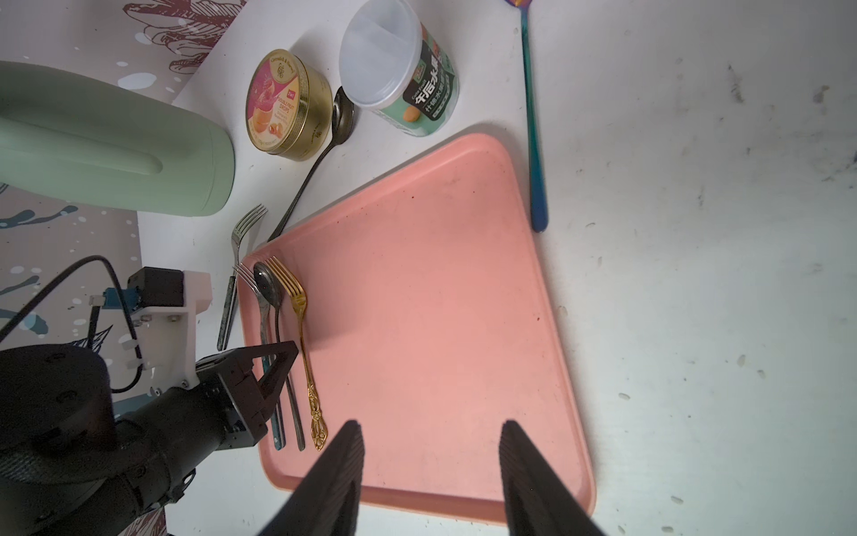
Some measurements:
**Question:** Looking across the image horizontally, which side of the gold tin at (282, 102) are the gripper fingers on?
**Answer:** right

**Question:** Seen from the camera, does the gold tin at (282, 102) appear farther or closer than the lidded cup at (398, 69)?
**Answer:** farther

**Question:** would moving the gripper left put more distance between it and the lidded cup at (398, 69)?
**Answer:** no

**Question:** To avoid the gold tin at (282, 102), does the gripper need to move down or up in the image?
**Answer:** down

